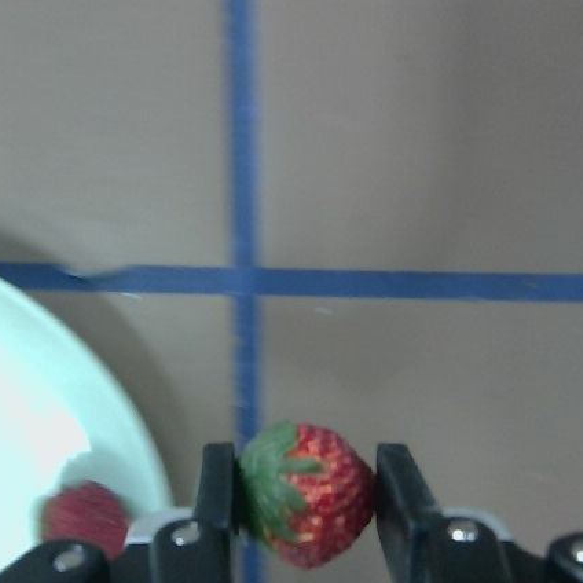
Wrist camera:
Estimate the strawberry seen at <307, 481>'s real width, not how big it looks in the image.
0.032 m
